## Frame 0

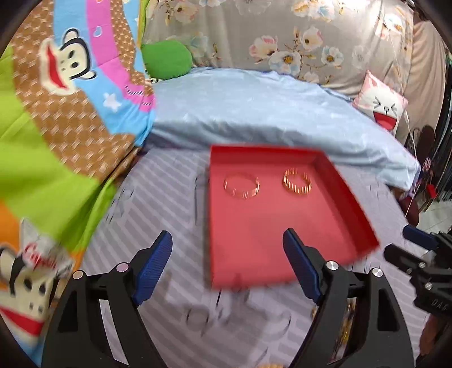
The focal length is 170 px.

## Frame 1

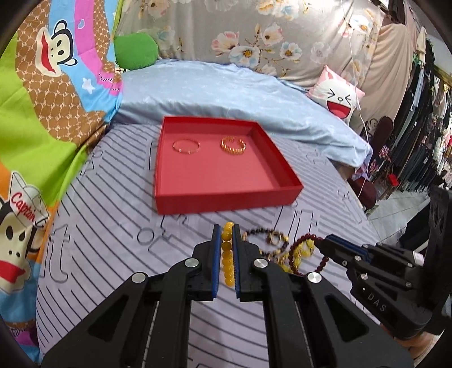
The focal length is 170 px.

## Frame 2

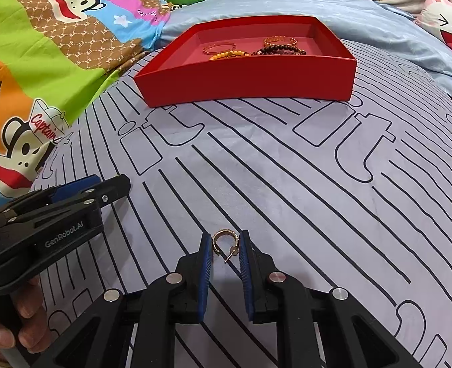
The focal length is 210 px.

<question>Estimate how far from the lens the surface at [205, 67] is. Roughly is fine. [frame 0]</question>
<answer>93 cm</answer>
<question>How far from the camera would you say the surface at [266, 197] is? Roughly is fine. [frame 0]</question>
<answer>29 cm</answer>
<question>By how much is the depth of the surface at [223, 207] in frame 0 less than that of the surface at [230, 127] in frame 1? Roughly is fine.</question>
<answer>16 cm</answer>
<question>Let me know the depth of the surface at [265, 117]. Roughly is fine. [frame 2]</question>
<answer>19 cm</answer>
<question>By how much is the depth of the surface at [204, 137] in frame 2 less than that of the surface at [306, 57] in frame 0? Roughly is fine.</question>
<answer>64 cm</answer>
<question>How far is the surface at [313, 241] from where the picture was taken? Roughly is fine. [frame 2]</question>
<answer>12 cm</answer>
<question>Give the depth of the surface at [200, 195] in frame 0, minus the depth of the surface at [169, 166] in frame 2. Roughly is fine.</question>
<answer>11 cm</answer>
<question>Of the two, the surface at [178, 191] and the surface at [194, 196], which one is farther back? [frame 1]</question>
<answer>The surface at [178, 191]</answer>
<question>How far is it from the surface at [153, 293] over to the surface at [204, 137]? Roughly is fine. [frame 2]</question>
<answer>15 cm</answer>
